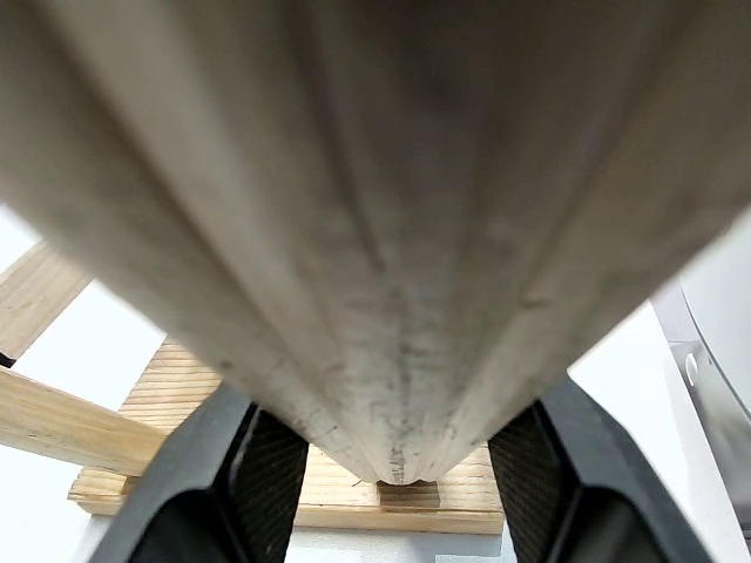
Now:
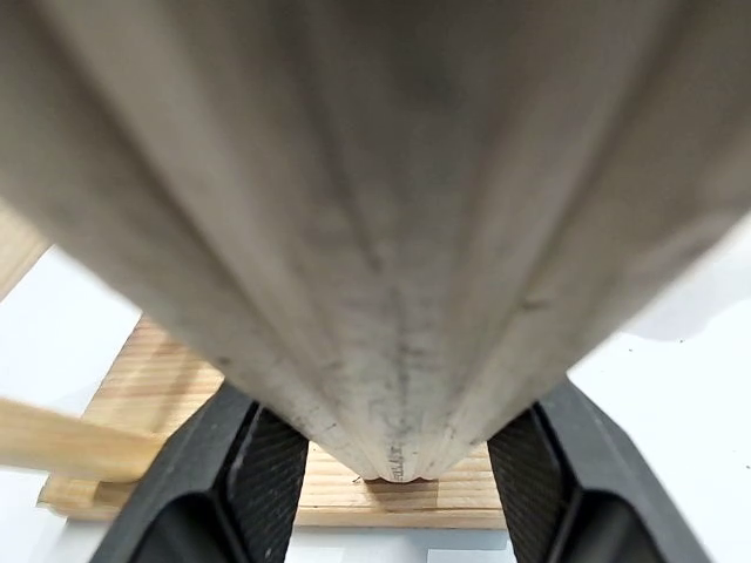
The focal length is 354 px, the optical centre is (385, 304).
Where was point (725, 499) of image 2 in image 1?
hidden
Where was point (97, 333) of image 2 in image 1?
[70, 338]
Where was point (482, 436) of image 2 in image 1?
on the gripper
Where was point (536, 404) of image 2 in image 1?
on the gripper
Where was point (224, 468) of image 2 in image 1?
on the gripper
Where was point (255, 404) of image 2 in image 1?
on the gripper
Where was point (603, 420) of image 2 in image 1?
on the gripper
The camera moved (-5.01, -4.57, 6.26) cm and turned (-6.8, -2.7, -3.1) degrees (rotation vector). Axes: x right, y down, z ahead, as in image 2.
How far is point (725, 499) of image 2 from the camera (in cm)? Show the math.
Same point in image 1: hidden, so can't triangulate
Depth ≈ 16.2 cm
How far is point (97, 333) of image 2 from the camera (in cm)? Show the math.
Same point in image 1: (70, 338)
Lens distortion: small
With the camera's turn undone = (70, 338) rotated by (6.8, 2.7, 3.1) degrees = (99, 279)
Disparity in y = 279 − 333 = -54 px
Pixels from centre = 279 − 304 = -25 px
Depth = (focal length × move down − pixels from centre × move ahead) / disparity = (354 × (-4.57) − (-25) × 6.26) / (-54) = (-1617.78 − (-156.5)) / (-54) = -1461.28 / (-54) = 27.1 cm
